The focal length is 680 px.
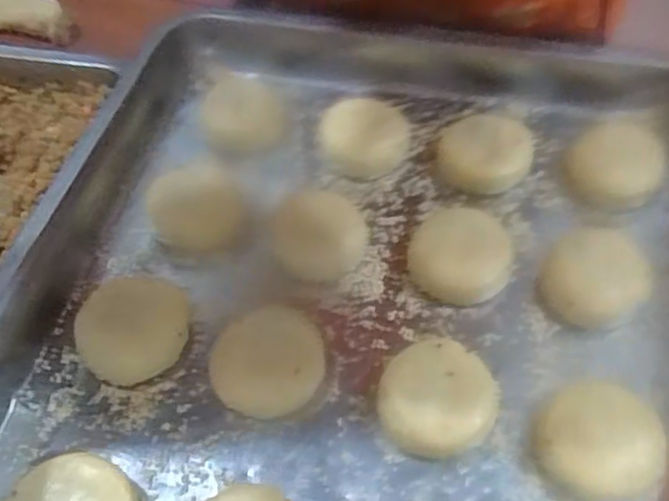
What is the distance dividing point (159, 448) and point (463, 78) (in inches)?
13.32

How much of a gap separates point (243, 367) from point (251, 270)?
79 mm

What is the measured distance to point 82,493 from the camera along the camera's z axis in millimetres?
319

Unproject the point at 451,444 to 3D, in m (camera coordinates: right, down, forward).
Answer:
(0.057, 0.094, 0.333)

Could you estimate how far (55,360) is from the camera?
1.232 feet

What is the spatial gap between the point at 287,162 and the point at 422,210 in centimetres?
10.1

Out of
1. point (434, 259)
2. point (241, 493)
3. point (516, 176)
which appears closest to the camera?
point (241, 493)

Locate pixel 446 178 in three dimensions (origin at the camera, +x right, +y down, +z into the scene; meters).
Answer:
(0.075, -0.048, 0.459)

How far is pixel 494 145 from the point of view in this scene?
446mm

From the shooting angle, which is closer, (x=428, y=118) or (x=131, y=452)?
(x=131, y=452)

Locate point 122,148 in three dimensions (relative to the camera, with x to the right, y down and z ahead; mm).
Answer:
(-141, -68, 456)

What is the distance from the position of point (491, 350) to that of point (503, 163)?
0.13 metres

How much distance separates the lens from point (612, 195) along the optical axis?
1.457ft

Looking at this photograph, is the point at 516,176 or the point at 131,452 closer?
the point at 131,452

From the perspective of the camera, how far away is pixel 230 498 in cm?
31.9

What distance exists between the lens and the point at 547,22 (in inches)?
23.37

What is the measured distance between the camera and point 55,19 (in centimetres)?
64.1

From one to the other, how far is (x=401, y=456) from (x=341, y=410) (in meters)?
0.04

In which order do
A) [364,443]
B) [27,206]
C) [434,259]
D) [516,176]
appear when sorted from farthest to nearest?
[27,206]
[516,176]
[434,259]
[364,443]

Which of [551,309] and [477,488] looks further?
[551,309]

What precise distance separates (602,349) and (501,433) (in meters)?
0.08

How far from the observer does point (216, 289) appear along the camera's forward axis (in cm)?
41.6

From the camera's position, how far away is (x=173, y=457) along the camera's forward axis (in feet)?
1.14
